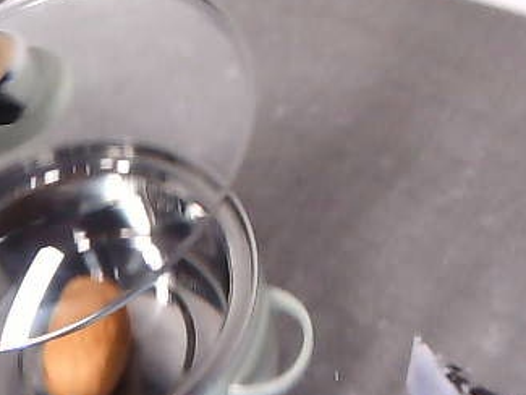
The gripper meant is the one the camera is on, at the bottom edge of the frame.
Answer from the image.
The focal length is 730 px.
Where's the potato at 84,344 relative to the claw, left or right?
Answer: Left, I think.
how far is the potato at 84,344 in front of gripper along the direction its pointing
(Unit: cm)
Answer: Still 29.5 centimeters.
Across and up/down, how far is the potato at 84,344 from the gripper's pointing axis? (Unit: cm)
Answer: Go 5.0 centimeters left and 16.1 centimeters down.
